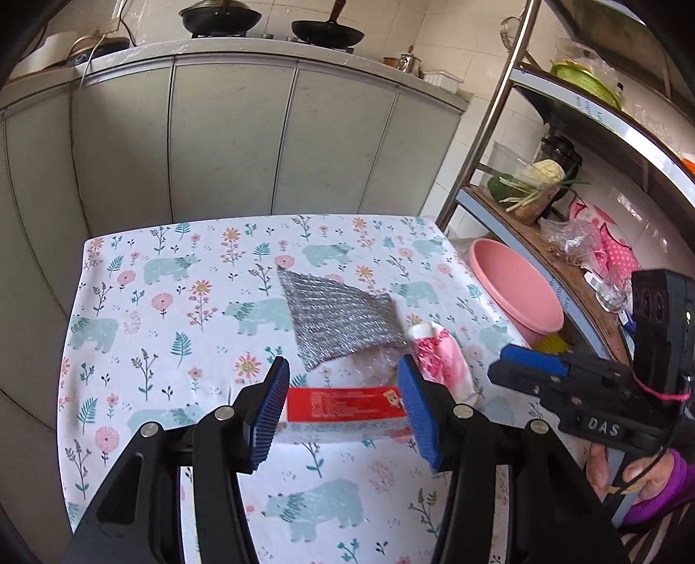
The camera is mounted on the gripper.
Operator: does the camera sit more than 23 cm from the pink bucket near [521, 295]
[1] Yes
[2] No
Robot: 1
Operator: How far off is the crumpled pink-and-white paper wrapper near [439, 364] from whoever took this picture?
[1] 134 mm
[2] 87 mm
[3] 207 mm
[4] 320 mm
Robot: 3
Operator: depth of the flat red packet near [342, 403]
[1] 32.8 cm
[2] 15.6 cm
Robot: 2
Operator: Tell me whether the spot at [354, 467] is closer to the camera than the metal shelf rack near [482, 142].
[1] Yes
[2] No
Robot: 1
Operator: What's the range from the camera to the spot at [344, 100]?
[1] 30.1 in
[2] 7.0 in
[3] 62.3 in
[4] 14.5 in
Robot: 1
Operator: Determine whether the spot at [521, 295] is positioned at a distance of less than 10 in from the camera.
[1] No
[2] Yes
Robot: 1
